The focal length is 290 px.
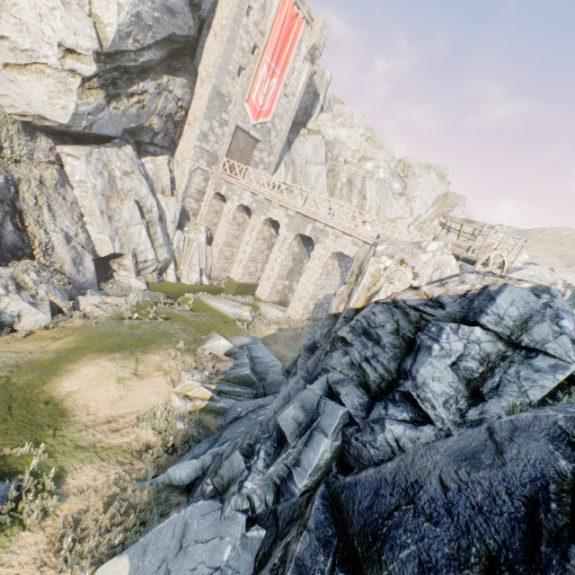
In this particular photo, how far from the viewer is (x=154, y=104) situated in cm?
1881

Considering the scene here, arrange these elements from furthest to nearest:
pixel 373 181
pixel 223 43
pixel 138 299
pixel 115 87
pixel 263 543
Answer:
pixel 373 181
pixel 223 43
pixel 115 87
pixel 138 299
pixel 263 543

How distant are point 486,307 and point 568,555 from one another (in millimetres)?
3365

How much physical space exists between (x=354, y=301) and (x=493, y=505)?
480 centimetres

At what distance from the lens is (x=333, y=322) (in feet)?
26.2

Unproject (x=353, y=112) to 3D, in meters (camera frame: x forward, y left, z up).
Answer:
(36.84, -8.46, 22.39)

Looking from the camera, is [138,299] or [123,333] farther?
[138,299]

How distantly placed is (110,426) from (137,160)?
668 inches

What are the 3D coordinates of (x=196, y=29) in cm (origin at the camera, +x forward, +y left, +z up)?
(1925, 611, 1729)

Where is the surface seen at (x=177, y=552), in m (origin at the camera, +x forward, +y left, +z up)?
(4.79, 1.83, -4.42)

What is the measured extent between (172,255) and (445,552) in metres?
21.6

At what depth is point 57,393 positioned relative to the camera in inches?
348

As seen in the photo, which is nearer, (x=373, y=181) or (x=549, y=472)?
(x=549, y=472)

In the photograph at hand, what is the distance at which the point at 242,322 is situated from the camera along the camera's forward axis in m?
16.5

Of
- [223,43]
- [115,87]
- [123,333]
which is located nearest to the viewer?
[123,333]

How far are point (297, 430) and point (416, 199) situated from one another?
35052mm

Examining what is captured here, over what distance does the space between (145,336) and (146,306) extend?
3.40 m

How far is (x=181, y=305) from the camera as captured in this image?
16.9m

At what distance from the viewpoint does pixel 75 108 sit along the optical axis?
576 inches

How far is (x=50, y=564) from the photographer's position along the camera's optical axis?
17.1ft

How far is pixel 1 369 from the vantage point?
9195 mm

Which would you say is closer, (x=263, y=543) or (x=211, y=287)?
(x=263, y=543)

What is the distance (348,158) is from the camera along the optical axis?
35.2 metres
